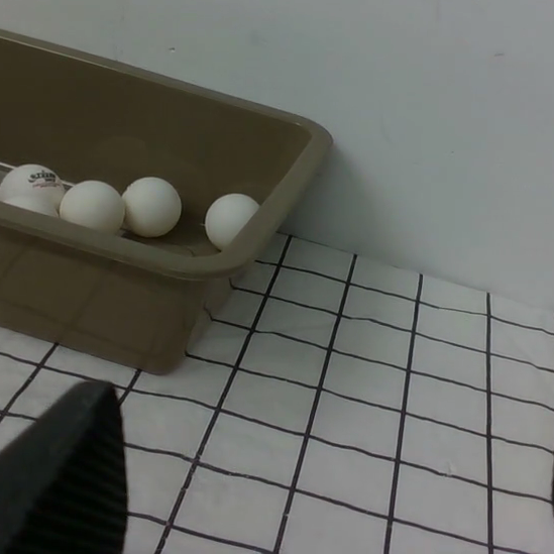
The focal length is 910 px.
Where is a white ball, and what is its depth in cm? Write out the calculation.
Position in the image: (94, 202)
Opposite edges: (65, 195), (123, 213)
Apparent size = sqrt((123 - 65)^2 + (213 - 195)^2) = 61 px
True size: about 3.8 cm
Depth = focal length * true size / apparent size = 910 * 3.8 / 61 = 56.7 cm
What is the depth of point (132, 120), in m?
0.64
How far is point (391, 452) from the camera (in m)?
0.47
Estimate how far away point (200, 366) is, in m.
0.51
